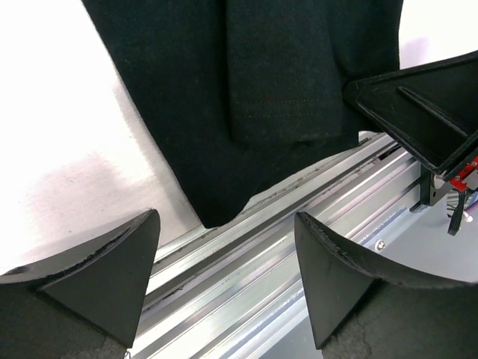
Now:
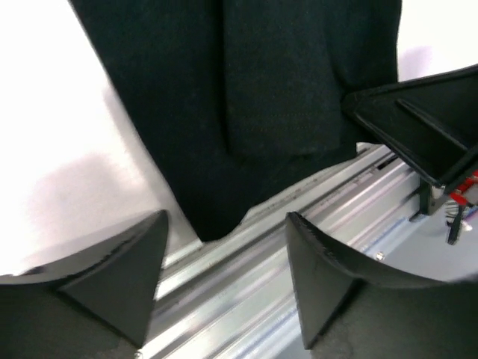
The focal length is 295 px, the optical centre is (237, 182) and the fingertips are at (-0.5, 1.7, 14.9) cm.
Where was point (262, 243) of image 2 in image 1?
[264, 231]
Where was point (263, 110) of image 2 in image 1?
[265, 96]
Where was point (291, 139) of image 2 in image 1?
[293, 125]
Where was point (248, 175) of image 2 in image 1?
[250, 162]
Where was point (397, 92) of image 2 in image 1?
[398, 79]
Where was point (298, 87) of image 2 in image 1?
[300, 74]
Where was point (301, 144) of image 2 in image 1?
[303, 131]
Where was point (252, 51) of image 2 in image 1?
[255, 37]
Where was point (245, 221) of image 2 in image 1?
[247, 209]
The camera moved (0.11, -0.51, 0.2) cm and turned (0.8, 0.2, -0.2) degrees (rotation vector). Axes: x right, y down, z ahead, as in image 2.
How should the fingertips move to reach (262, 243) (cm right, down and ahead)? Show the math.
Same point in image 1: (264, 231)
Lens distortion: small
With the camera's turn undone = (264, 231) rotated by (-0.8, -0.2, 0.2) degrees = (263, 235)
Shift in y = 235 − 243 = -8 px, too small to triangulate
Depth ≈ 20.5 cm
Right of the camera = (x − centre x) × depth ÷ focal length = (262 − 237) × 20.5 ÷ 295 = 1.7 cm
Down from the camera = (y − centre y) × depth ÷ focal length = (243 − 182) × 20.5 ÷ 295 = 4.2 cm
From the fingertips = (right, down, depth) − fingertips = (1.7, 4.2, 20.5) − (-0.5, 1.7, 14.9) = (2.2, 2.5, 5.6) cm
Would closing now pinch that exact spot? no
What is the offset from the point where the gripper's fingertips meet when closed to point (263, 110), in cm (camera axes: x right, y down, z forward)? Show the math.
Same point in image 1: (265, 96)
Lens distortion: small
With the camera's turn undone = (265, 96) rotated by (-0.8, -0.2, 0.2) degrees = (264, 101)
Shift in y = 101 − 110 = -9 px, too small to triangulate
Depth ≈ 14.8 cm
Right of the camera = (x − centre x) × depth ÷ focal length = (263 − 237) × 14.8 ÷ 295 = 1.3 cm
Down from the camera = (y − centre y) × depth ÷ focal length = (110 − 182) × 14.8 ÷ 295 = -3.6 cm
From the fingertips = (right, down, depth) − fingertips = (1.3, -3.6, 14.8) − (-0.5, 1.7, 14.9) = (1.8, -5.3, -0.1) cm
Would closing now pinch that exact spot? no
